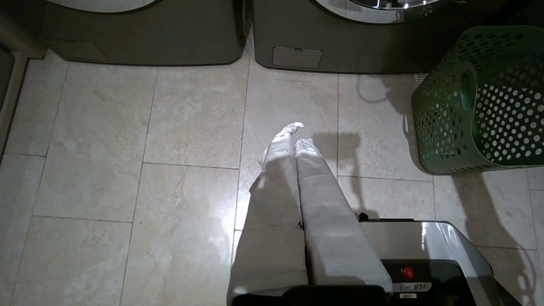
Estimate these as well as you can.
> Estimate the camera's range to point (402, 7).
75.6 cm
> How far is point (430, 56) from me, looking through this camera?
99.4 cm
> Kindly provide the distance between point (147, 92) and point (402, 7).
87.9 cm
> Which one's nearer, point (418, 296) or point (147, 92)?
Point (418, 296)
